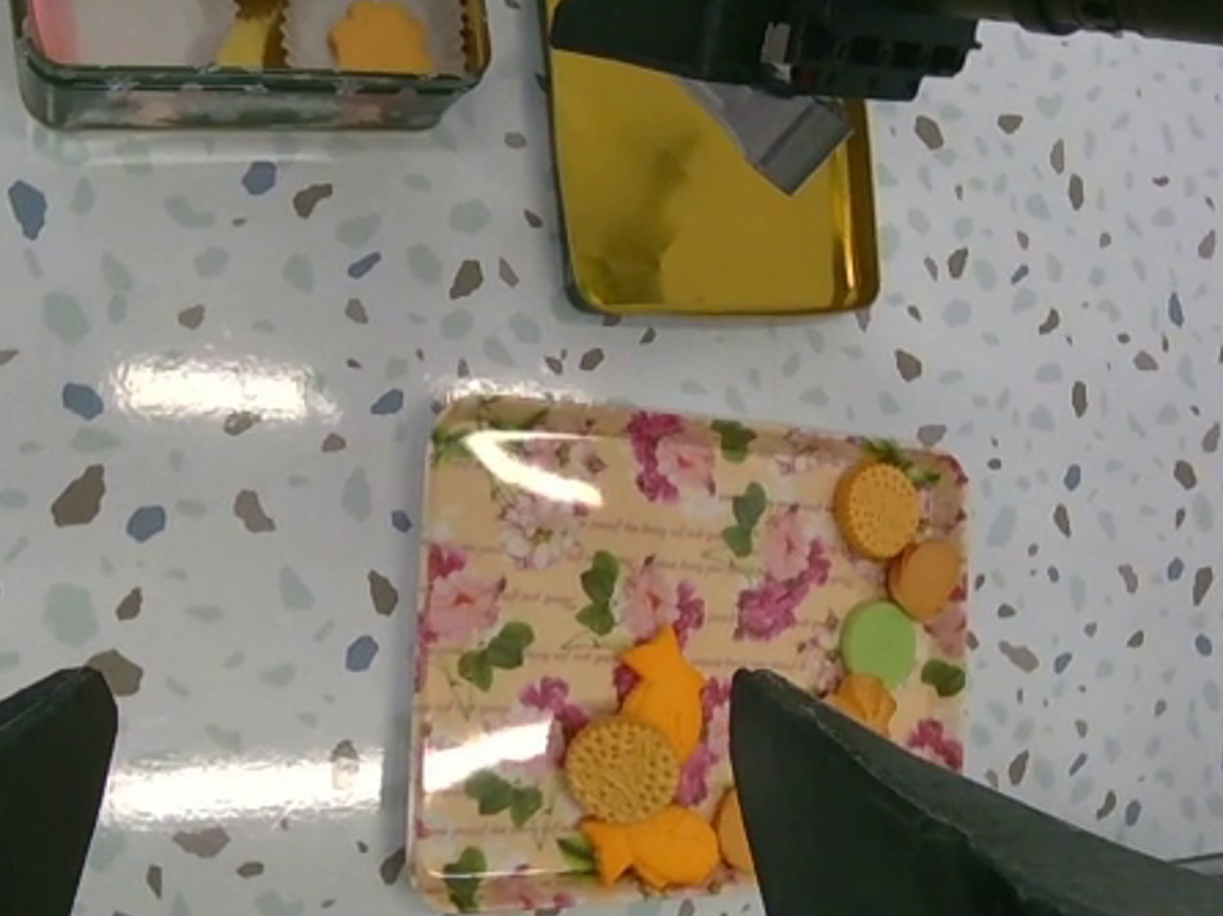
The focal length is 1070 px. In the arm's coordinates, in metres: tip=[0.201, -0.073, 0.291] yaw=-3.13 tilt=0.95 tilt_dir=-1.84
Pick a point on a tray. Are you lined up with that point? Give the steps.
Tray: pixel (673, 229)
Where the gripper would land if lowered straight down: (179, 611)
Gap right in the picture: about 0.222 m
Gap up in the picture: about 0.175 m
Picture right, in the arm's axes = (cos(yaw), sin(yaw)) = (cos(-3.13), sin(-3.13)) = (-1.000, -0.012)
Picture up, in the arm's axes = (-sin(yaw), cos(yaw)) = (0.012, -1.000)
Move = gap right * picture right + gap up * picture up = 0.222 * (-1.000, -0.012) + 0.175 * (0.012, -1.000) = (-0.220, -0.178) m
Goal = tip + move = (0.201, -0.073) + (-0.220, -0.178) = (-0.019, -0.251) m
Distance to move = sqrt((-0.220)^2 + (-0.178)^2) = 0.283 m
Lined up (within 0.02 m)? 0.283 >= 0.02, so no
